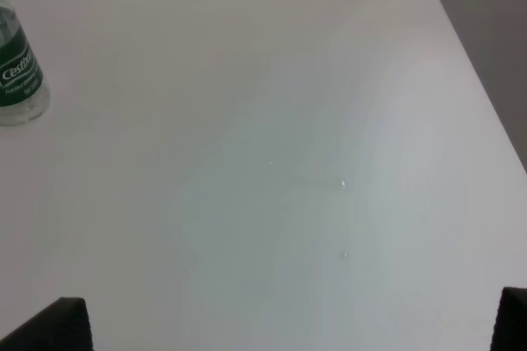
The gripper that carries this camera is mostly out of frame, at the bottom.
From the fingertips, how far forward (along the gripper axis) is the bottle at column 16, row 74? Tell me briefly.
Looks like 28.1 cm.
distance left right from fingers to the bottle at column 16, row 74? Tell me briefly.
About 17.5 cm left, I think.
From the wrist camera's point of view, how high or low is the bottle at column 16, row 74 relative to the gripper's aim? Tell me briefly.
1.7 cm up relative to the gripper axis.
